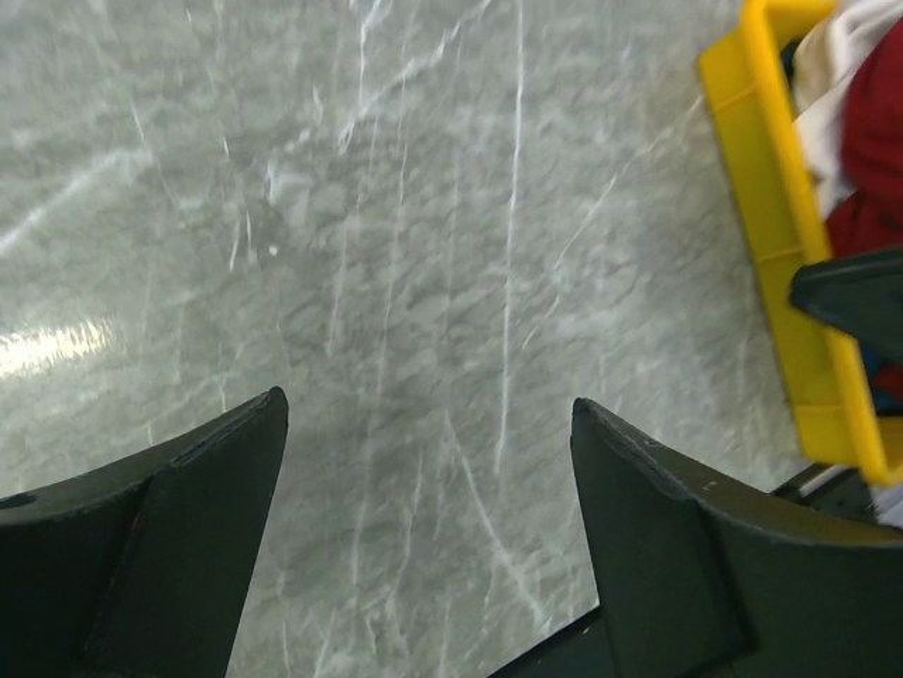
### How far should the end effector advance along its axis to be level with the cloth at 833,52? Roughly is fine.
~13 inches

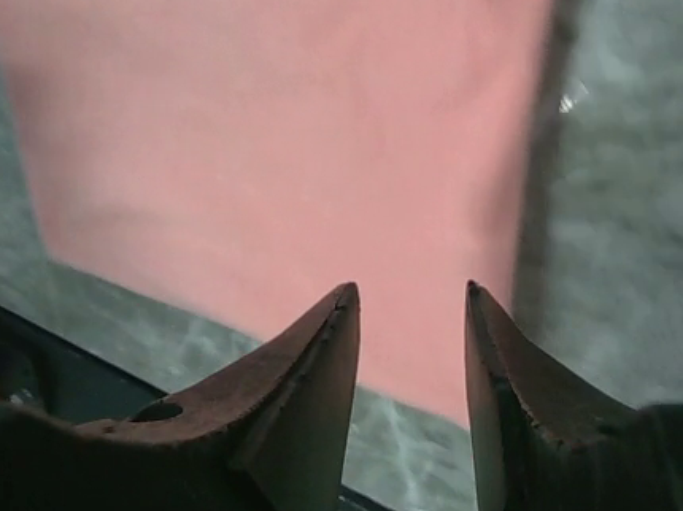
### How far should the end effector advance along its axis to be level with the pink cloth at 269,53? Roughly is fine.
~3 inches

